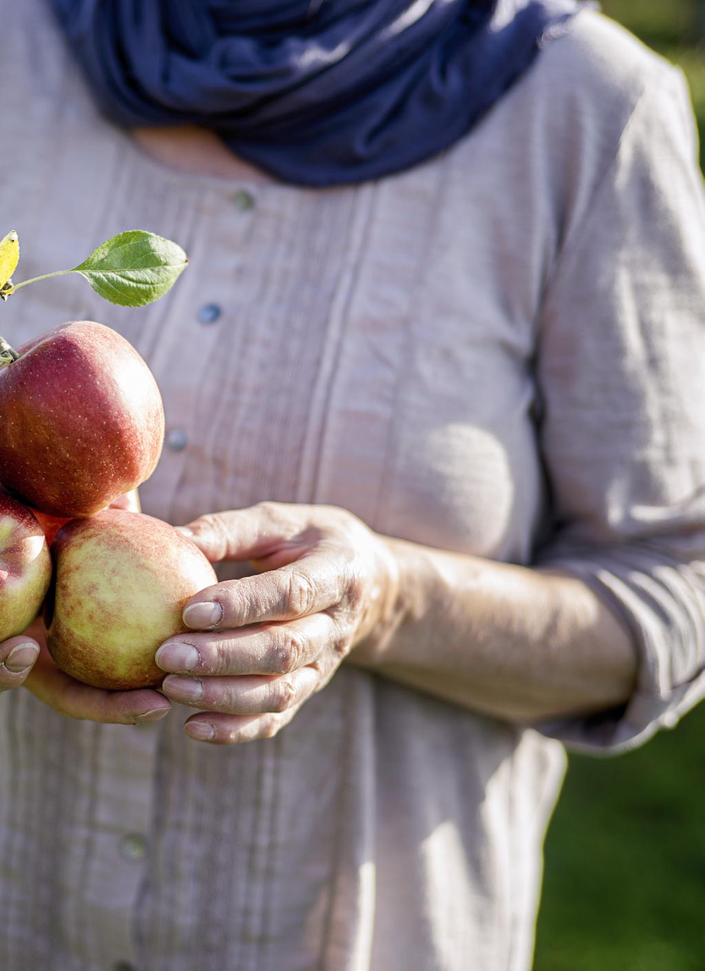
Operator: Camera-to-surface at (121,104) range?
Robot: approximately 85.5 cm
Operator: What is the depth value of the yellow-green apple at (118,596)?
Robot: approximately 70.7 cm
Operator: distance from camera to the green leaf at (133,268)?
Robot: approximately 68.7 cm
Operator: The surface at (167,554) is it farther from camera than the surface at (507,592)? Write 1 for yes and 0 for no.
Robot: 0
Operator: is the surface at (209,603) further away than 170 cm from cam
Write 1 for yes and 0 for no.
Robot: 0
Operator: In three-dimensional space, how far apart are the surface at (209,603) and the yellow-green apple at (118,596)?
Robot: approximately 5.3 cm
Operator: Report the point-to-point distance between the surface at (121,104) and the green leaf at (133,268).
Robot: approximately 20.4 cm
